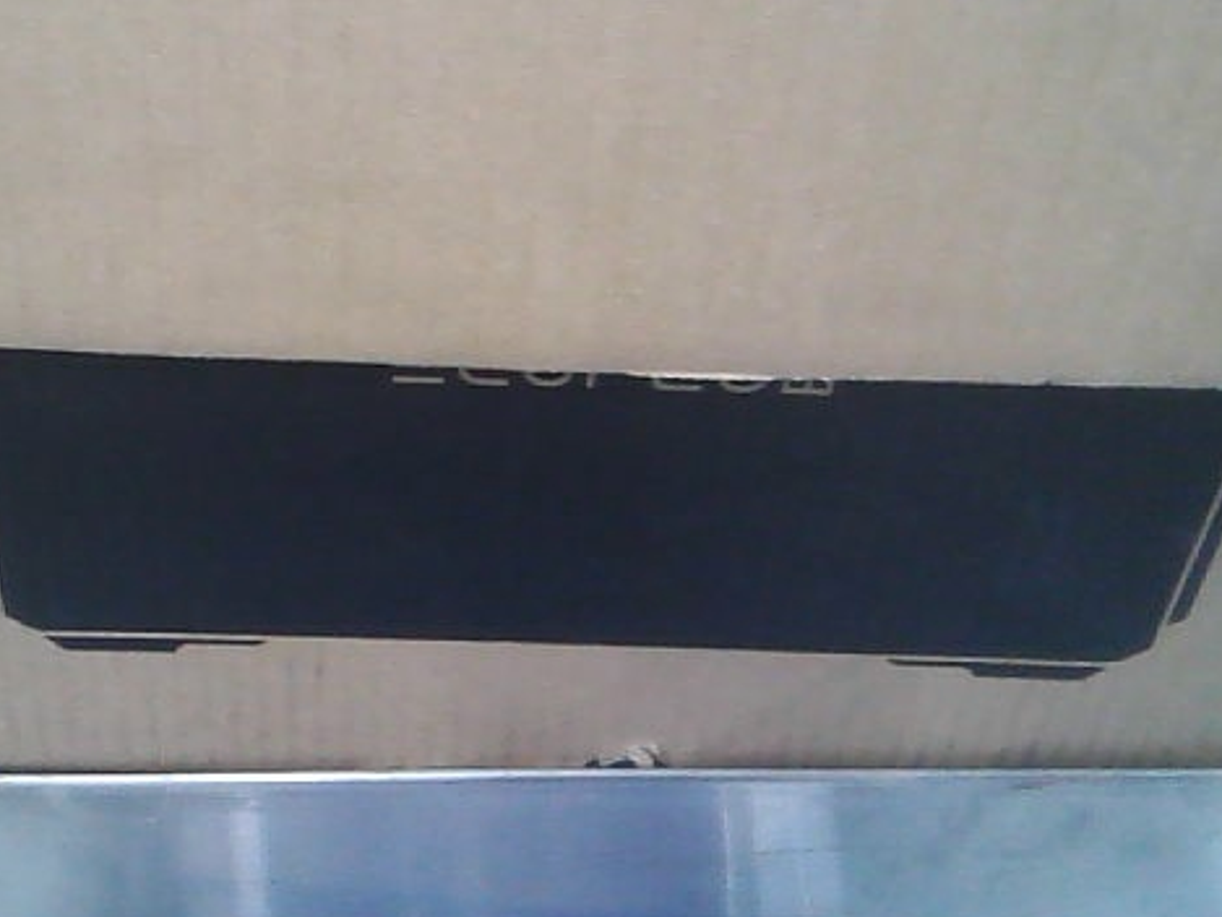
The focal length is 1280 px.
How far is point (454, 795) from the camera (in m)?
0.294
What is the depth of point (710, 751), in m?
0.292
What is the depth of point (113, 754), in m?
0.293
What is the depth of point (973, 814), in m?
0.295
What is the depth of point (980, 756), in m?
0.292
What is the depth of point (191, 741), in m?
0.291
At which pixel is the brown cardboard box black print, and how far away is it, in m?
(108, 363), 0.240 m
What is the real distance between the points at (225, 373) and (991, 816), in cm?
20.3
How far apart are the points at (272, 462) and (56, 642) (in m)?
0.067
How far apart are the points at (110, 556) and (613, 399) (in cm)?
10.7
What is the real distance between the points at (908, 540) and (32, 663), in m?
0.187
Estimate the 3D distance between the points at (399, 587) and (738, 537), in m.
0.070
